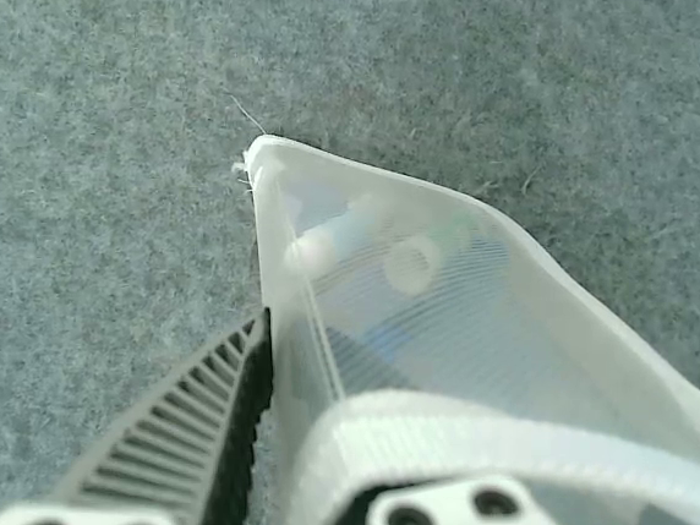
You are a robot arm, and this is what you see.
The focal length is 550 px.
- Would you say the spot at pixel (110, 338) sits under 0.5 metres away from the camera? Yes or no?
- Yes.
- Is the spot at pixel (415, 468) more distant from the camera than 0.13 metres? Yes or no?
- No.
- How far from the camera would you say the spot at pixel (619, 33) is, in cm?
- About 30.7 centimetres.
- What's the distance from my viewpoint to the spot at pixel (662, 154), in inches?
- Maybe 12.3 inches.
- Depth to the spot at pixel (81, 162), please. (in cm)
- Its depth is about 25.0 centimetres.
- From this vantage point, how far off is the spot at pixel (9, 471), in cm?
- 24.5 centimetres, roughly.
